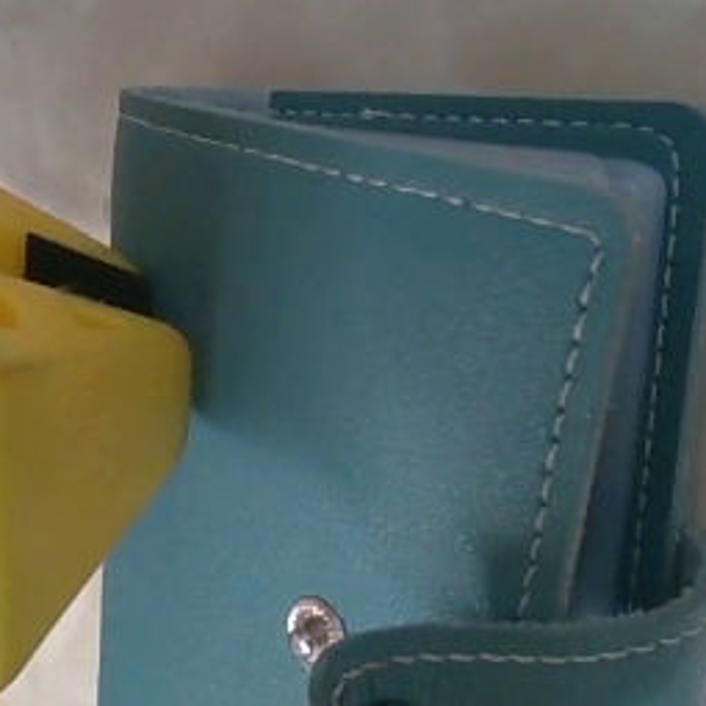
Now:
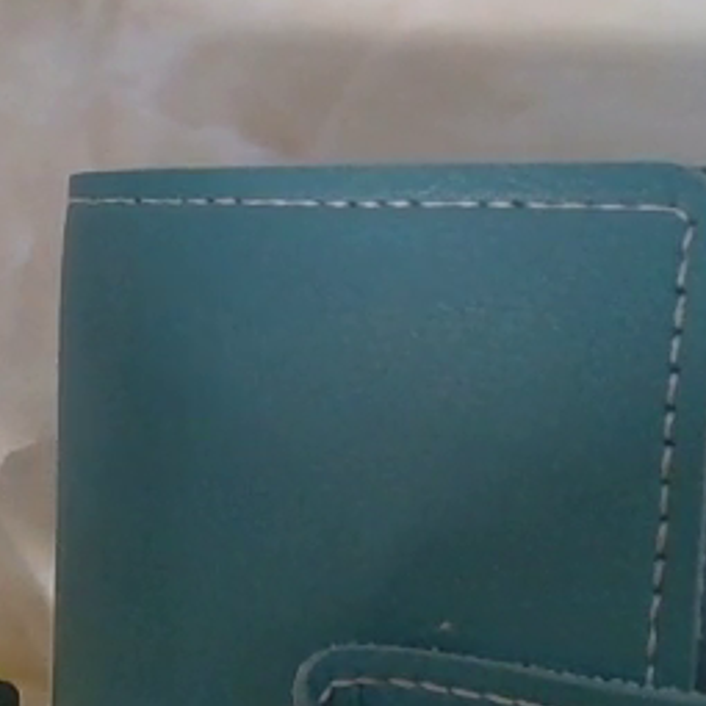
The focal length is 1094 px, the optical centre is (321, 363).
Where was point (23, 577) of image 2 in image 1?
hidden
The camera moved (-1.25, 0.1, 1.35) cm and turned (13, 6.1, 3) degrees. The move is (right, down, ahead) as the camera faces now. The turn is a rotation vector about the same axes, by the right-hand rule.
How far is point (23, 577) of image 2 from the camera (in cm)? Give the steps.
In image 1: hidden, so can't triangulate
Depth by eye ≈ 15.0 cm
